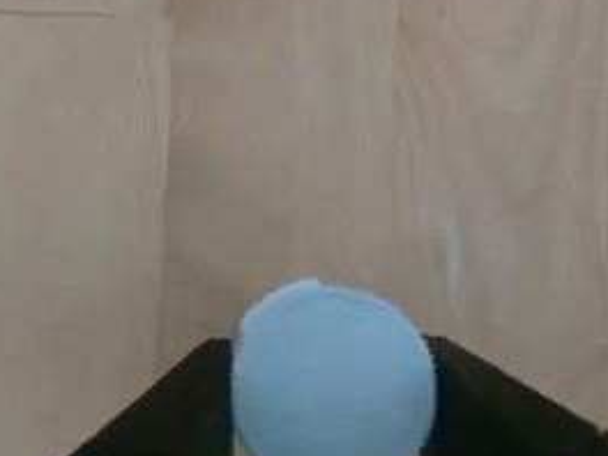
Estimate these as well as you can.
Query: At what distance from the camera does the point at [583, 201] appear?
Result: Roughly 16.0 centimetres from the viewpoint.
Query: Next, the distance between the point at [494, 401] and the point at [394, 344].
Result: It's about 1.5 centimetres.
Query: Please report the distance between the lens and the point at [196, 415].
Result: Depth: 7.8 centimetres.
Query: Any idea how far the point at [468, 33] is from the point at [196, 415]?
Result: Straight line: 11.2 centimetres.
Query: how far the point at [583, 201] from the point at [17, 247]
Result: I get 11.8 centimetres.
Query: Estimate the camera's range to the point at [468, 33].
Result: The point at [468, 33] sits about 16.0 centimetres away.
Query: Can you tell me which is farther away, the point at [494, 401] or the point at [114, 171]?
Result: The point at [114, 171] is the farther one.
